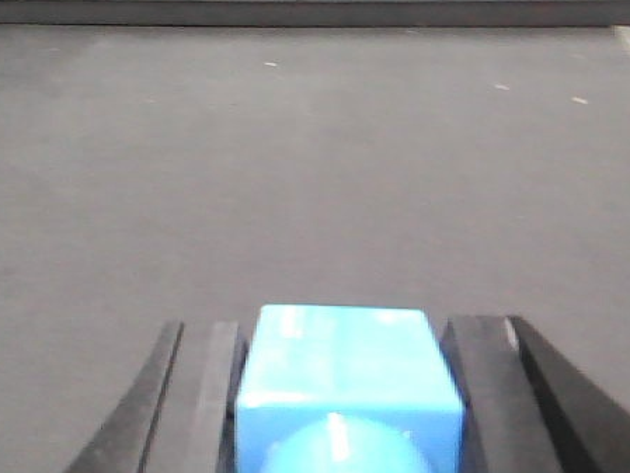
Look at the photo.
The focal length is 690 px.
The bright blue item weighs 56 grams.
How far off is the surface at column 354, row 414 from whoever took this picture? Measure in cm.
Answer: 9.4 centimeters
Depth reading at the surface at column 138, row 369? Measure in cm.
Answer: 54.5 centimeters
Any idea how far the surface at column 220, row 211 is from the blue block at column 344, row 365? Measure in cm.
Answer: 59.5 centimeters
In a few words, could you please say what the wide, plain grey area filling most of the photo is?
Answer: A flat surface
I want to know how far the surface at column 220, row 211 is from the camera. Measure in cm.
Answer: 68.7 centimeters
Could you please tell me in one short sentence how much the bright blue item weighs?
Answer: The bright blue item weighs 56 grams.
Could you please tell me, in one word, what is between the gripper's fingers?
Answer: Block
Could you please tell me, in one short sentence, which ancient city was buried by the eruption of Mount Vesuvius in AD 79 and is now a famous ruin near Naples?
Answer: The city was Pompeii.
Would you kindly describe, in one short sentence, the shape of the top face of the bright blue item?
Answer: Its top face has four sides, roughly like a square.
